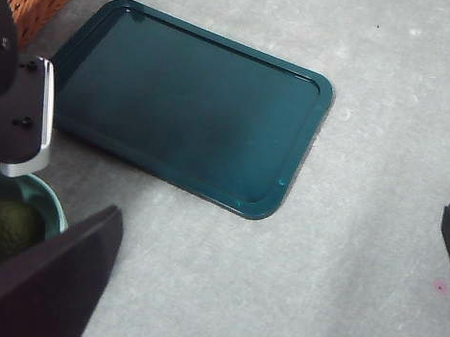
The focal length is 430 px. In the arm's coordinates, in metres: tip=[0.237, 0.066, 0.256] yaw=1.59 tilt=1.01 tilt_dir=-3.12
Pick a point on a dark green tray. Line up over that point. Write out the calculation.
Dark green tray: pixel (189, 107)
Spot straight below the gripper: below the picture
Error right in the picture ≈ -0.089 m
Error up in the picture ≈ 0.204 m
Picture right, in the arm's axes = (cos(yaw), sin(yaw)) = (cos(1.59), sin(1.59)) = (-0.019, 1.000)
Picture up, in the arm's axes = (-sin(yaw), cos(yaw)) = (-1.000, -0.019)
Move = error right × picture right + error up × picture up = -0.089 × (-0.019, 1.000) + 0.204 × (-1.000, -0.019) = (-0.202, -0.093) m
Goal = tip + move = (0.237, 0.066) + (-0.202, -0.093) = (0.035, -0.027) m
Distance to move = √((-0.202)² + (-0.093)²) = 0.222 m
Lined up before the move (within 0.02 m)? 0.222 ≥ 0.02, so no
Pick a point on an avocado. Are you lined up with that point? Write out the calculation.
Avocado: pixel (1, 228)
Spot straight below the gripper: below the picture
Error right in the picture ≈ -0.179 m
Error up in the picture ≈ 0.057 m
Picture right, in the arm's axes = (cos(yaw), sin(yaw)) = (cos(1.59), sin(1.59)) = (-0.019, 1.000)
Picture up, in the arm's axes = (-sin(yaw), cos(yaw)) = (-1.000, -0.019)
Move = error right × picture right + error up × picture up = -0.179 × (-0.019, 1.000) + 0.057 × (-1.000, -0.019) = (-0.054, -0.180) m
Goal = tip + move = (0.237, 0.066) + (-0.054, -0.180) = (0.183, -0.114) m
Distance to move = √((-0.054)² + (-0.180)²) = 0.188 m
Lined up (within 0.02 m)? 0.188 ≥ 0.02, so no
